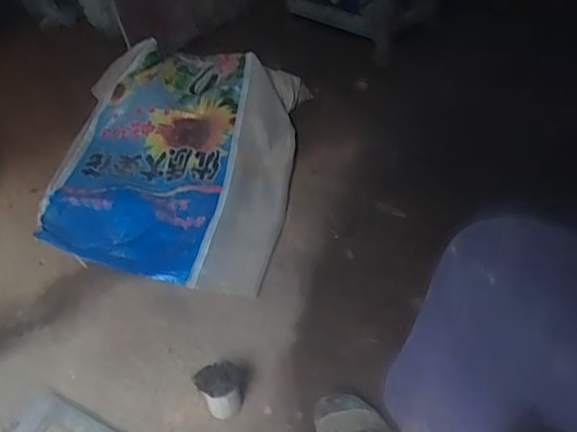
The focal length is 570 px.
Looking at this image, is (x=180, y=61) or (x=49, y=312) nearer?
(x=49, y=312)

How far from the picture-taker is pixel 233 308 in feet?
3.47

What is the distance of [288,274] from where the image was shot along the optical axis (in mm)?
1102

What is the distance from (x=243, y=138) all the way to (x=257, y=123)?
77 millimetres

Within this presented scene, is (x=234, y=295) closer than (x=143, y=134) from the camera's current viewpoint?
Yes

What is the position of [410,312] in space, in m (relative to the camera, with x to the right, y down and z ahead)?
(0.222, 0.176, 1.039)

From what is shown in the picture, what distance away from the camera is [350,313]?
1.05m

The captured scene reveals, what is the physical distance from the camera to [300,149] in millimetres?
1355

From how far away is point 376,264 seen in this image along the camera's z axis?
1132 mm

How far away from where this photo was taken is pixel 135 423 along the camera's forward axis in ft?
2.97

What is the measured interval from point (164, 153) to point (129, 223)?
0.733 ft

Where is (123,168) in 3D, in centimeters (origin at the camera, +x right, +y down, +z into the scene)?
(-39.5, -11.3, 136.0)

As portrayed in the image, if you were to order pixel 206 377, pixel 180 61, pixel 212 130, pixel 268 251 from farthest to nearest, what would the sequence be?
pixel 180 61 > pixel 212 130 > pixel 268 251 > pixel 206 377

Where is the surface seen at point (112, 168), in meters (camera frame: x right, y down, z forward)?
(-0.424, -0.113, 1.368)

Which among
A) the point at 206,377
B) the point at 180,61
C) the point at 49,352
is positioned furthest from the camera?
the point at 180,61

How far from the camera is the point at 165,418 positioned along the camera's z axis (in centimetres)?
91.6

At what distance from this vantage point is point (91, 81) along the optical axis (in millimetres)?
1666

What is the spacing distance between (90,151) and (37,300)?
1.532 ft

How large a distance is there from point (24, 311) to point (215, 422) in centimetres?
43.3

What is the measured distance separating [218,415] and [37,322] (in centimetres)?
39.8

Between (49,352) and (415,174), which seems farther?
(415,174)

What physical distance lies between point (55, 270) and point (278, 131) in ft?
1.94

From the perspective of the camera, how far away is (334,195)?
119.9 centimetres
